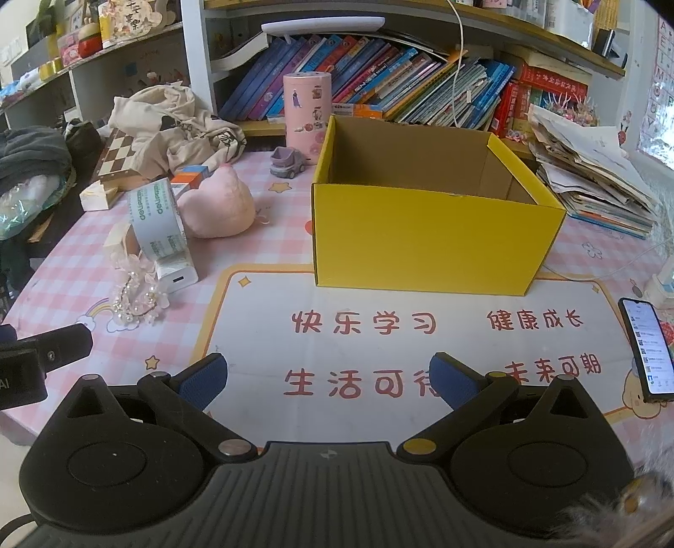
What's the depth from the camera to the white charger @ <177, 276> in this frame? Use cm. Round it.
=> 31 cm
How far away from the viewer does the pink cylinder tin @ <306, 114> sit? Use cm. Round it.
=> 47 cm
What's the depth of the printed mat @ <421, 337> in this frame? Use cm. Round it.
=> 28 cm
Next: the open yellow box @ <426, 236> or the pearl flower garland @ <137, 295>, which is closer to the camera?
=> the open yellow box
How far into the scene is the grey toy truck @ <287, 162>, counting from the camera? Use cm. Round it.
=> 48 cm
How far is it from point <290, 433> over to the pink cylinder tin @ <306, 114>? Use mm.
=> 461 mm
